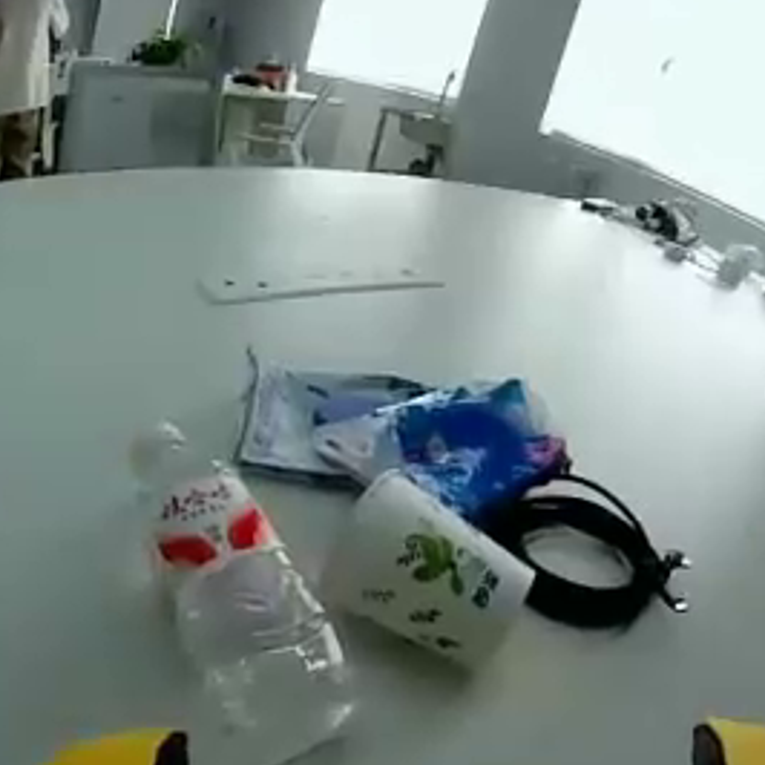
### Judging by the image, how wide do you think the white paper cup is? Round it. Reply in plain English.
My estimate is 0.08 m.

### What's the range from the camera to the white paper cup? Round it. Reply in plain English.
The white paper cup sits about 0.25 m away.

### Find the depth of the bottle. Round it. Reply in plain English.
It's 0.21 m away.

